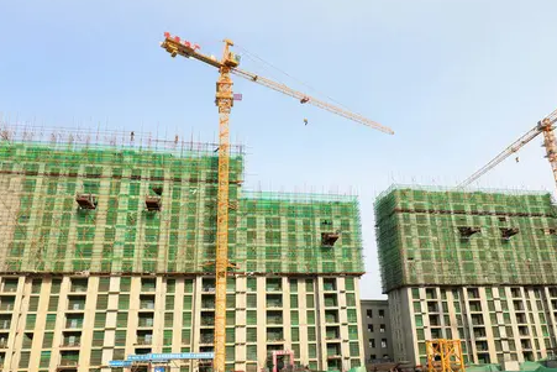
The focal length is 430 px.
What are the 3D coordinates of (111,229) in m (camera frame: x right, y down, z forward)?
(-28.87, 7.65, 76.00)

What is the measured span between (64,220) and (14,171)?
12661 millimetres

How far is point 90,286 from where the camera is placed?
2825 inches

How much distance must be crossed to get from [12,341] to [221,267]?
109ft

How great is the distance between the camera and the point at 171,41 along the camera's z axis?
81.2m

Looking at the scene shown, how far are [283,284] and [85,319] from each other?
1296 inches

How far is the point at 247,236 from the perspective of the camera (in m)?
79.8

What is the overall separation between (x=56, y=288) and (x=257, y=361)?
116 ft

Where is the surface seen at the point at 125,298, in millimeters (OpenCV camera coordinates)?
(-25465, 18849, 72200)

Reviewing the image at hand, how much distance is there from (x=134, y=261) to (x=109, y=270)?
4.12 m

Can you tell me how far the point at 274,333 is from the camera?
74.7 m

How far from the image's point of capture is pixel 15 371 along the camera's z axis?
6580cm

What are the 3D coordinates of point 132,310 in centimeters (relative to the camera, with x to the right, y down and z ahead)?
(-2385, 2058, 7090)

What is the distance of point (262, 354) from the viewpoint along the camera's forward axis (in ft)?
234

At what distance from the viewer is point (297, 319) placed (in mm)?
75869

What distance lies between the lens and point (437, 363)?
7446 centimetres

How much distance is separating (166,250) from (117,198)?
42.6 feet

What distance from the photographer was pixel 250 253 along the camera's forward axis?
257 feet
